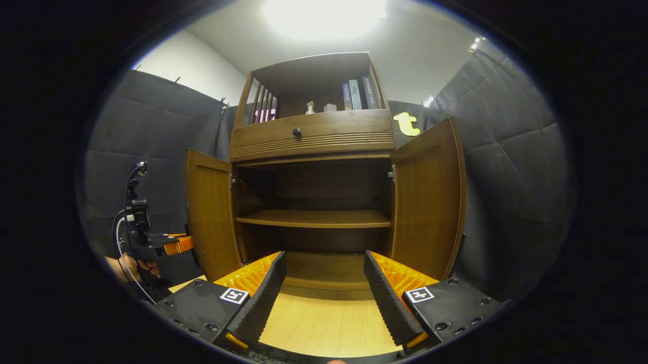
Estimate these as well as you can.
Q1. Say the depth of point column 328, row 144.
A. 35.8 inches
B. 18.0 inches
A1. B

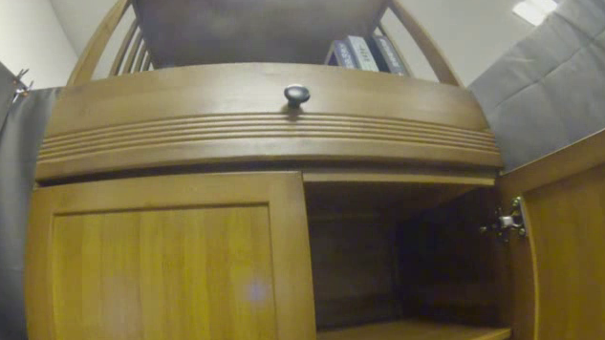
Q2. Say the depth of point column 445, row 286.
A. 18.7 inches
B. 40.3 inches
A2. A

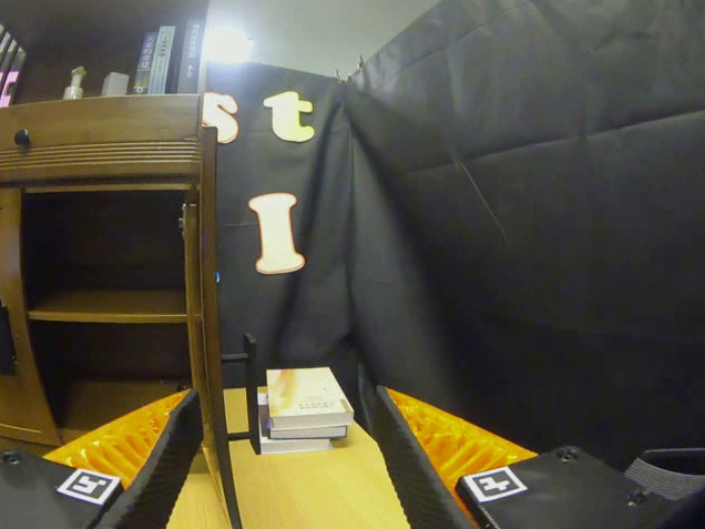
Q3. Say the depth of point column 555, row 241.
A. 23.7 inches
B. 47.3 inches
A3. A

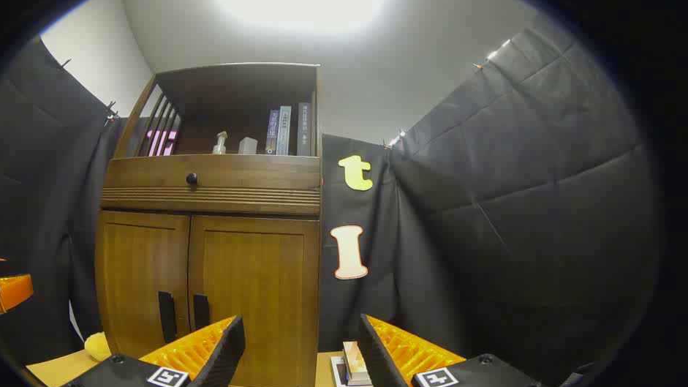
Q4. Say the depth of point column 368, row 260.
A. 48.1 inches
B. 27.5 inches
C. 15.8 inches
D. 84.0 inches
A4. A

